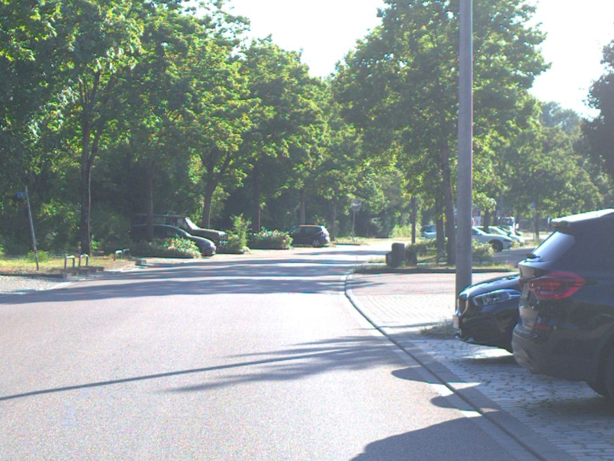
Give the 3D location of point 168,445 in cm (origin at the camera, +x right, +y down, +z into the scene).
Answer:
(-94, 145, 1313)

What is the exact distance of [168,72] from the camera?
70.9 m

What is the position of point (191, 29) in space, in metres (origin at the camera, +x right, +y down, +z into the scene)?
(-4.13, -7.15, 69.47)

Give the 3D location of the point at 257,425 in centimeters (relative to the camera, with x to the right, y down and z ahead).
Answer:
(-37, 146, 1458)

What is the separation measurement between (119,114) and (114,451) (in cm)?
6038

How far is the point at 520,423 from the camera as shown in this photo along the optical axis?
48.7 ft

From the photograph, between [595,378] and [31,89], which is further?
[31,89]

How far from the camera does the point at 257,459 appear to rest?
12555 millimetres

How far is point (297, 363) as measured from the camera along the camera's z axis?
20.5 m

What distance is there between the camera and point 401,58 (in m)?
62.3

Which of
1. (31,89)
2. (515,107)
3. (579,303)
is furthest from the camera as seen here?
(515,107)

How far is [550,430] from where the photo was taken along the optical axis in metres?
14.4

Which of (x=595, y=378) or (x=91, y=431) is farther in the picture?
(x=595, y=378)

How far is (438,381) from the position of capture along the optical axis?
733 inches

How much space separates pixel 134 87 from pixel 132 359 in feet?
164

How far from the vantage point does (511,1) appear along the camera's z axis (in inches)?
2547

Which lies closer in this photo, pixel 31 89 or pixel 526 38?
pixel 31 89

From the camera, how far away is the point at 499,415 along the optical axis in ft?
51.1

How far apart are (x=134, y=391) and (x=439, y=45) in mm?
44162

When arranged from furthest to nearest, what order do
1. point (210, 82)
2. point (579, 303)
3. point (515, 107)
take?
point (210, 82) → point (515, 107) → point (579, 303)

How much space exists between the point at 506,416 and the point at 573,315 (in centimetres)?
99

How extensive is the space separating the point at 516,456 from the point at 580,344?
7.66 ft

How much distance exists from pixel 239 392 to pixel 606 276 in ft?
12.2
